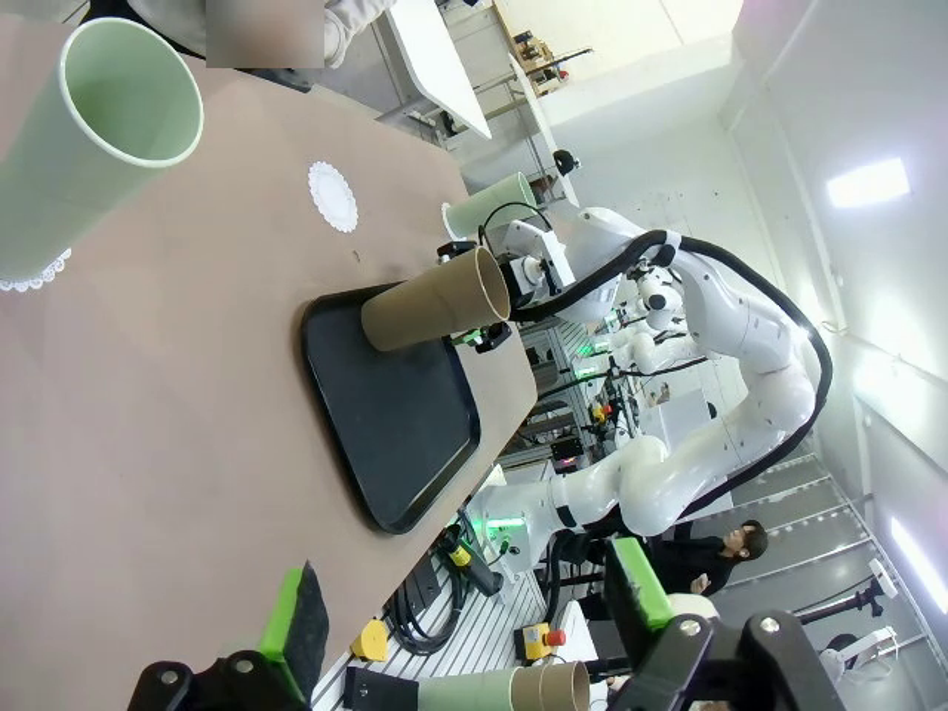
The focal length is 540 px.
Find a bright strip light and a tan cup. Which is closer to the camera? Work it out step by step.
Bright strip light: pixel (880, 181), depth ≈ 235.4 cm
Tan cup: pixel (459, 296), depth ≈ 55.0 cm
Compare the depths: 55.0 < 235.4
Answer: tan cup
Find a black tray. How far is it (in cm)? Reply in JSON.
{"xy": [400, 408], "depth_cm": 64.1}
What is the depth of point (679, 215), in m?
4.459
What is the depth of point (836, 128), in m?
2.632
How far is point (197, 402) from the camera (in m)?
0.369
